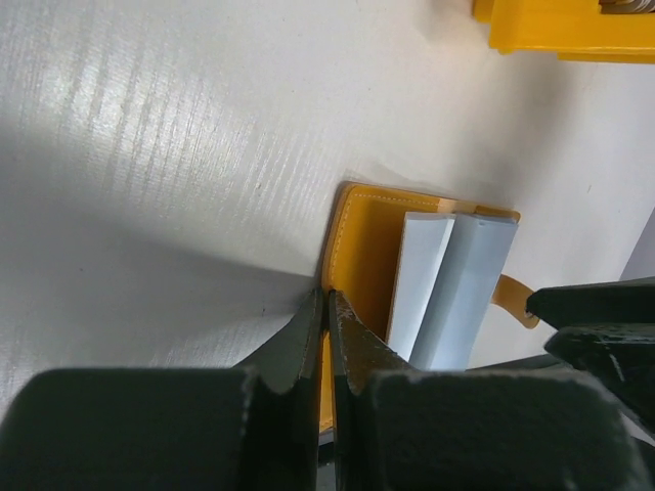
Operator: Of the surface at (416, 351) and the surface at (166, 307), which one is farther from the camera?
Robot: The surface at (416, 351).
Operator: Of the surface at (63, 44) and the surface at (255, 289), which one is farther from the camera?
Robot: The surface at (255, 289).
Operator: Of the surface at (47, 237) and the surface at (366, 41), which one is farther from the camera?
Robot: The surface at (366, 41).
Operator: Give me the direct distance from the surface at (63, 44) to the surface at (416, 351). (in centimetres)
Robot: 18.7 centimetres.
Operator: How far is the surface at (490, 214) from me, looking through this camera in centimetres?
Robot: 21.5 centimetres.
